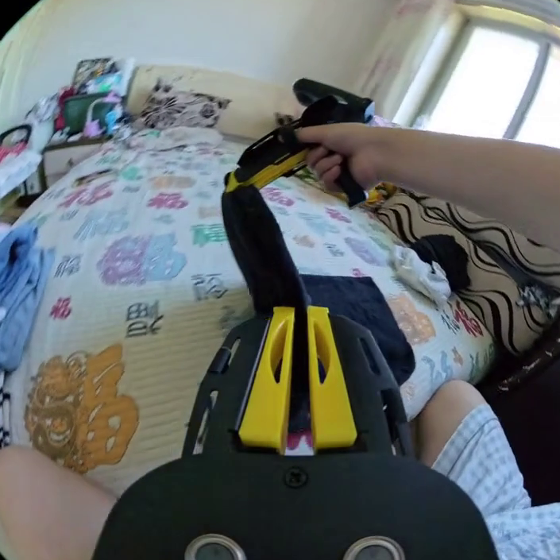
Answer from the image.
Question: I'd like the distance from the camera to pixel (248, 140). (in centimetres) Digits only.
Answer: 179.6

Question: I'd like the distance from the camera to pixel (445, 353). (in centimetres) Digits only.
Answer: 46.4

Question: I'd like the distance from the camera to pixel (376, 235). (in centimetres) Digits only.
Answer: 96.6

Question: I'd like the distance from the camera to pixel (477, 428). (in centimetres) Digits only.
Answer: 23.3

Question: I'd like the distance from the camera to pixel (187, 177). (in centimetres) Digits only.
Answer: 86.6

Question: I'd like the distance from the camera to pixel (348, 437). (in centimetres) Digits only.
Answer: 5.4

